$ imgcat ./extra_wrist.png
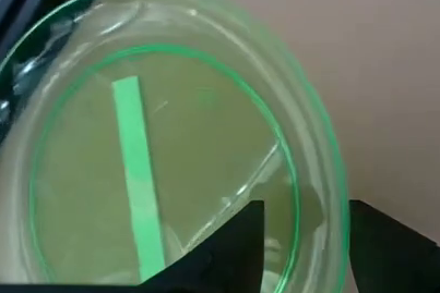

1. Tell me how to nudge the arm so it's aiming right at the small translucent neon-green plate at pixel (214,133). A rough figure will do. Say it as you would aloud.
Thirty millimetres left / nineteen millimetres up
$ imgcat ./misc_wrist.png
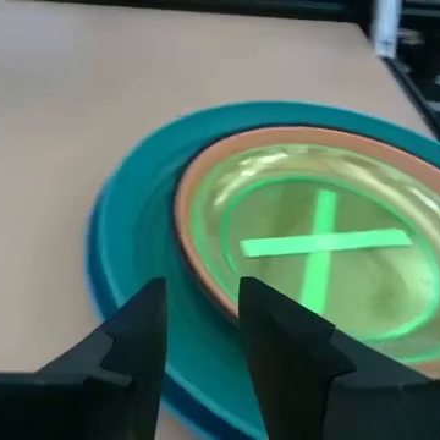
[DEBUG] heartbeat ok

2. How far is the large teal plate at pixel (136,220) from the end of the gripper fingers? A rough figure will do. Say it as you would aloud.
One hundred twenty-three millimetres
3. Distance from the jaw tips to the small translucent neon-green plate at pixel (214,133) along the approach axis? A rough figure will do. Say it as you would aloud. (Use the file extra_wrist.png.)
Twenty-three millimetres
